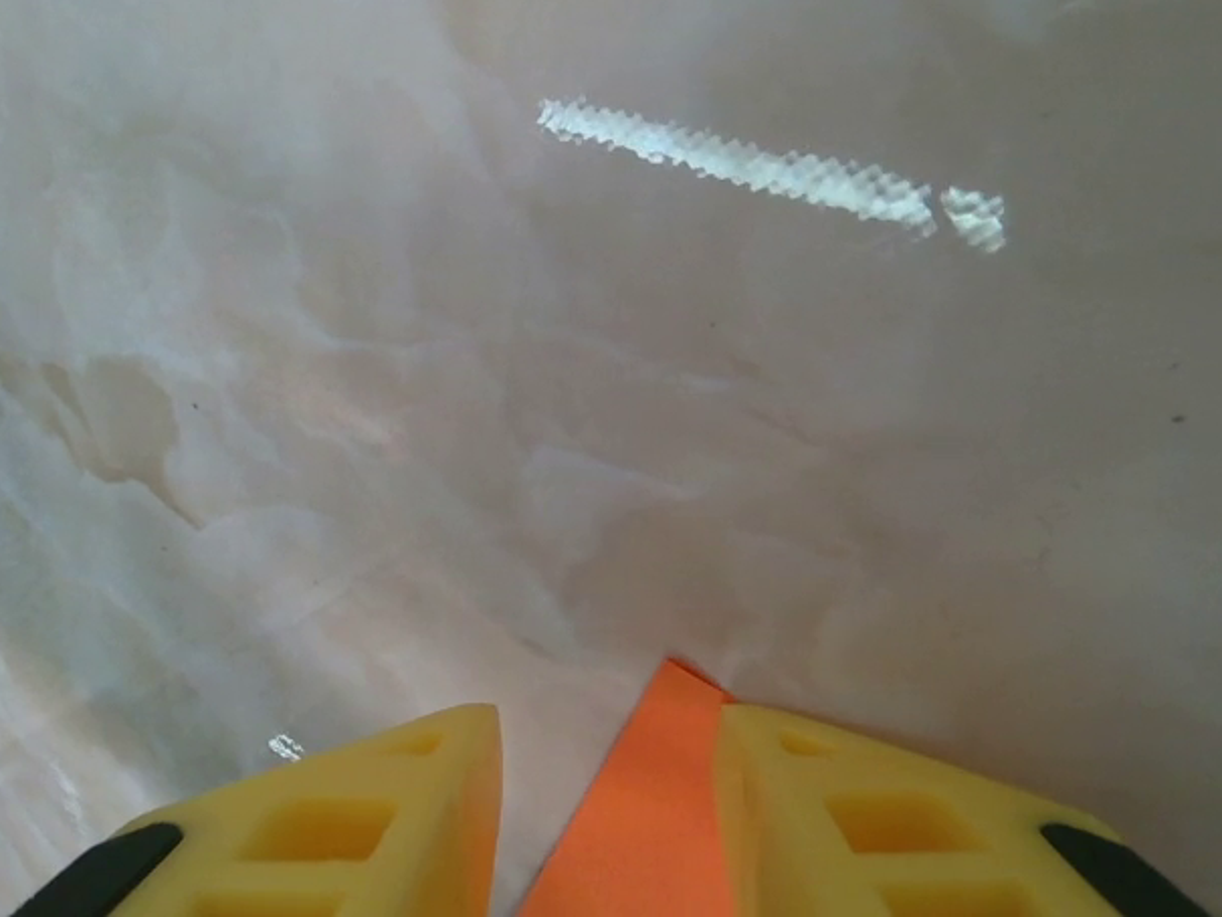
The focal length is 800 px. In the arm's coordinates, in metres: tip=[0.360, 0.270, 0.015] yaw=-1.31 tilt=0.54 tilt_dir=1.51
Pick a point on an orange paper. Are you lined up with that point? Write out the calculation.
Orange paper: pixel (637, 855)
Where the gripper would land: (637, 714)
Error right in the picture ≈ -0.001 m
Error up in the picture ≈ -0.023 m
Picture right, in the arm's axes = (cos(yaw), sin(yaw)) = (cos(-1.31), sin(-1.31)) = (0.258, -0.966)
Picture up, in the arm's axes = (-sin(yaw), cos(yaw)) = (0.966, 0.258)
Move = error right · picture right + error up · picture up = -0.001 · (0.258, -0.966) + (-0.023) · (0.966, 0.258) = (-0.022, -0.005) m
Goal = tip + move = (0.360, 0.270) + (-0.022, -0.005) = (0.338, 0.265) m
Distance to move = √((-0.022)² + (-0.005)²) = 0.023 m
Lined up (within 0.02 m)? 0.023 ≥ 0.02, so no
